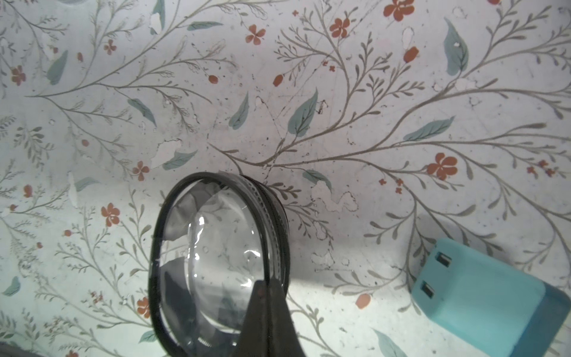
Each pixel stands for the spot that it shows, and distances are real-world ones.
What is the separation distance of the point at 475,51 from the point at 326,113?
8.7cm

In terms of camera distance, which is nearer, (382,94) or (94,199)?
(382,94)

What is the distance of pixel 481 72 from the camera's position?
113 mm

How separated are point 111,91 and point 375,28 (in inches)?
8.09

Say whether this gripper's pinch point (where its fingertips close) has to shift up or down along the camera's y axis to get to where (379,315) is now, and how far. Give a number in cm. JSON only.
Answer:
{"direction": "down", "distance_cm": 3.0}

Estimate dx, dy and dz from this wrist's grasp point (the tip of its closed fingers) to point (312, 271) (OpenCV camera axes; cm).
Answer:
(2.7, 0.8, 3.7)

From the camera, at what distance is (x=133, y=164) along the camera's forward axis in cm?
16.2

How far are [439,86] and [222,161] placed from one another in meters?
0.144

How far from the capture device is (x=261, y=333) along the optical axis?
0.219 feet

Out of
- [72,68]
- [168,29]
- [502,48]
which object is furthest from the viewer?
[72,68]

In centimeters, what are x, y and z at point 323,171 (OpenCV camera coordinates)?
(3.4, -0.3, 13.1)

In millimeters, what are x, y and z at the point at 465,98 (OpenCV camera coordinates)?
(112, -42, 115)

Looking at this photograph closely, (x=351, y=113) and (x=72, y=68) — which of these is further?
(x=72, y=68)

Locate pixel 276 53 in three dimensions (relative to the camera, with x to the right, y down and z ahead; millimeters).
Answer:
(3, -80, 138)

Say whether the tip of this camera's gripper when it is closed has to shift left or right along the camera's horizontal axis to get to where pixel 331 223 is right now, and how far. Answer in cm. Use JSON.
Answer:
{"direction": "right", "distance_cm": 3.9}

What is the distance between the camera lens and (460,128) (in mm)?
115

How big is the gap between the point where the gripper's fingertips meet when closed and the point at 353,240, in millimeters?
62

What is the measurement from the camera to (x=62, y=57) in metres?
0.179

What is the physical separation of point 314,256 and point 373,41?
13.4cm

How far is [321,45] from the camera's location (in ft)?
0.433

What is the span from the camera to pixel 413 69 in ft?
0.395

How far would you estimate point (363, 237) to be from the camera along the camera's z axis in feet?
0.412

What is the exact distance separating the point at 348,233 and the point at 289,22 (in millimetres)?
139

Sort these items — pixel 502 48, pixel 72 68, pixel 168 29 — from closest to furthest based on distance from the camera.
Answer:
pixel 502 48 → pixel 168 29 → pixel 72 68

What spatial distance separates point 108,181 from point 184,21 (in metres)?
0.136

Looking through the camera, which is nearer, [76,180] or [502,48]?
[502,48]

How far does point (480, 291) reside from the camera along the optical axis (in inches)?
3.62
